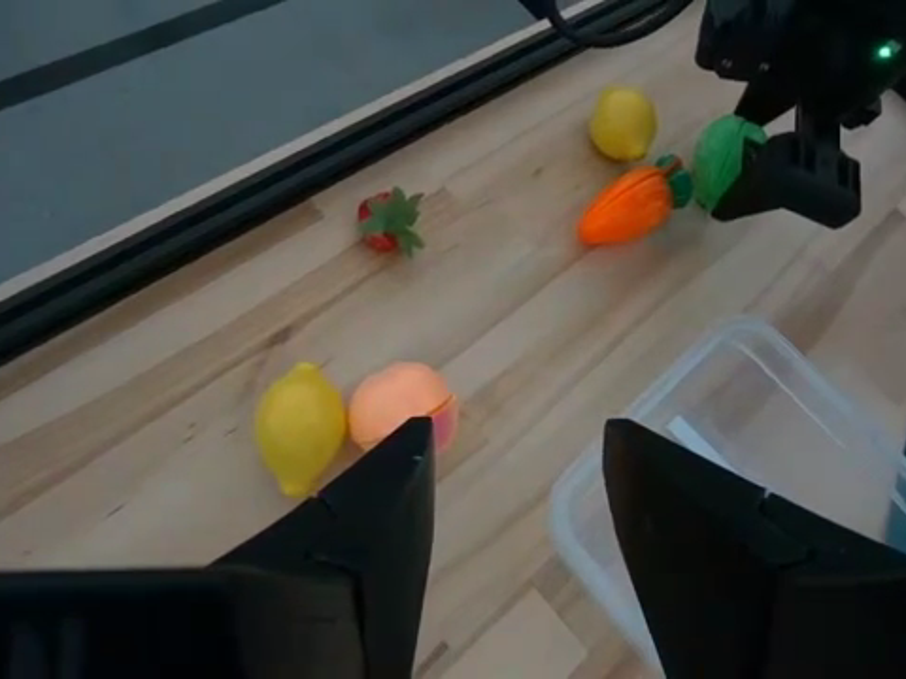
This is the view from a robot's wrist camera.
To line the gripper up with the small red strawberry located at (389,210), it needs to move 2 in left.
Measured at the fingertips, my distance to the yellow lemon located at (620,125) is 14 in.
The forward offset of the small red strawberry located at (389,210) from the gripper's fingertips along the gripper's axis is 10 in.
